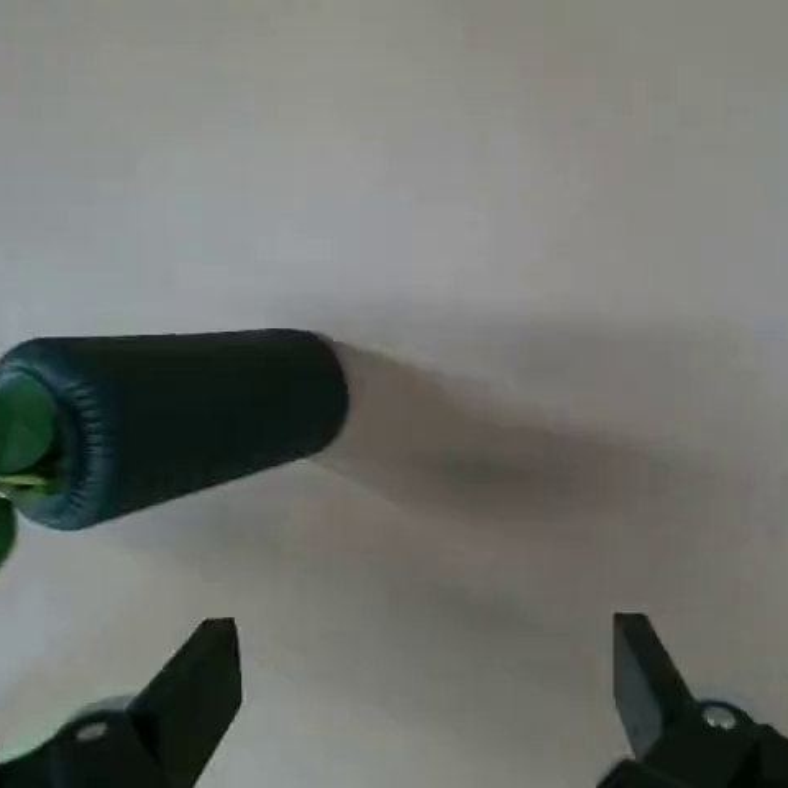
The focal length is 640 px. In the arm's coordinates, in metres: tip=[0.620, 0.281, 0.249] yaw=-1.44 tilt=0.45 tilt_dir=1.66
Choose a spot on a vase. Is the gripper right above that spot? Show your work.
Vase: pixel (184, 419)
Spot straight below the gripper: (636, 448)
Offset right in the picture: about -0.207 m
Offset up in the picture: about 0.025 m
Picture right, in the arm's axes = (cos(yaw), sin(yaw)) = (cos(-1.44), sin(-1.44)) = (0.130, -0.991)
Picture up, in the arm's axes = (-sin(yaw), cos(yaw)) = (0.991, 0.130)
Move = offset right * picture right + offset up * picture up = -0.207 * (0.130, -0.991) + 0.025 * (0.991, 0.130) = (-0.002, 0.208) m
Goal = tip + move = (0.620, 0.281) + (-0.002, 0.208) = (0.618, 0.489) m
Length of the move = sqrt((-0.002)^2 + 0.208^2) = 0.208 m
Lined up (within 0.02 m)? 0.208 >= 0.02, so no
